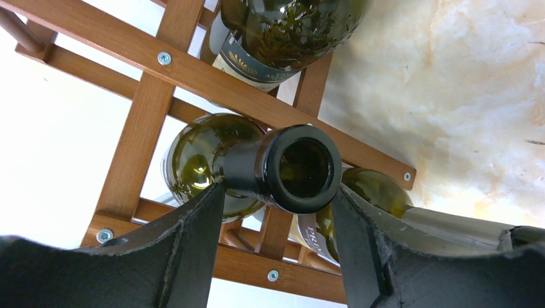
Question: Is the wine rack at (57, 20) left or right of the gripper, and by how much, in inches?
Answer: Roughly 4.5 in left for the wine rack at (57, 20).

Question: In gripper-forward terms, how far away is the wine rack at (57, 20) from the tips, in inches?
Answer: That'd be 2.5 in.

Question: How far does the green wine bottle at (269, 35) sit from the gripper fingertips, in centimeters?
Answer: It measures 8.1 cm.

